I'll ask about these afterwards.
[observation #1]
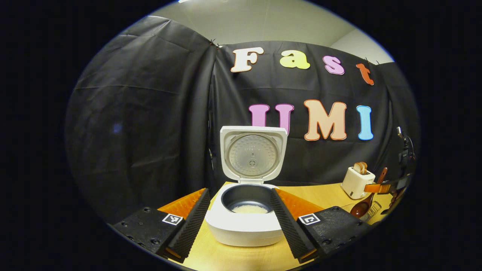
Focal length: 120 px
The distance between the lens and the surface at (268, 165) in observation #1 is 434 mm.
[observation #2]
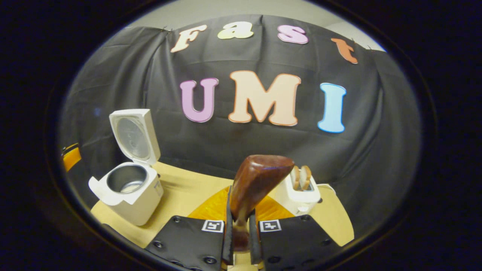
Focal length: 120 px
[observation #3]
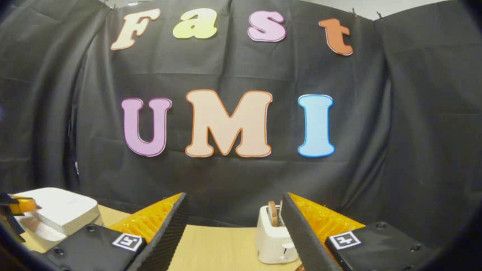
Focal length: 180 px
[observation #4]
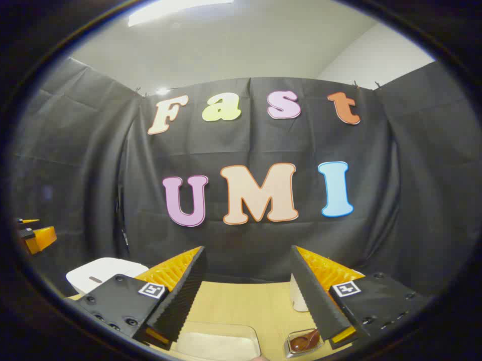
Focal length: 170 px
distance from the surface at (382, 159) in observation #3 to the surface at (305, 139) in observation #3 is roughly 529 mm
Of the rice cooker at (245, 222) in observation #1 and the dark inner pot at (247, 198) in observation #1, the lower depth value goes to the rice cooker.
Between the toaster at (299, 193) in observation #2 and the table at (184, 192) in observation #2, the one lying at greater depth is the table.
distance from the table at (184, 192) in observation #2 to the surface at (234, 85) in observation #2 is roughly 686 mm
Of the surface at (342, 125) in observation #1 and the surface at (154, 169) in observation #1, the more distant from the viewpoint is the surface at (342, 125) in observation #1.
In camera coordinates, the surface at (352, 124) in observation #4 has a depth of 779 mm.
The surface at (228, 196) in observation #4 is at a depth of 817 mm.
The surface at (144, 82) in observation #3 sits 773 mm from the camera.
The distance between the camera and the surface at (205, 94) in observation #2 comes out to 657 mm.
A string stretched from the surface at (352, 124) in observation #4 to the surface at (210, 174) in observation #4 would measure 932 mm.
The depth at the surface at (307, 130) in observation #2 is 605 mm.
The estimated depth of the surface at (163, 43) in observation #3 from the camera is 765 mm.
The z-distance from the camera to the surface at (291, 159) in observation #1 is 806 mm.
